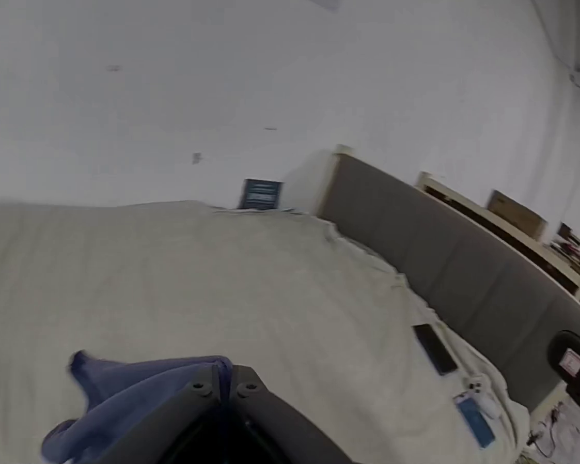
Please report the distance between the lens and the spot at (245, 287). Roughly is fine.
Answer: 69 cm.
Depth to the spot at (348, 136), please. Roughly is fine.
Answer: 134 cm.
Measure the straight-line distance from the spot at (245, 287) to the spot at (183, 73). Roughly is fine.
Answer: 73 cm.
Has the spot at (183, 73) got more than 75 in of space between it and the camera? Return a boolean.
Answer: False
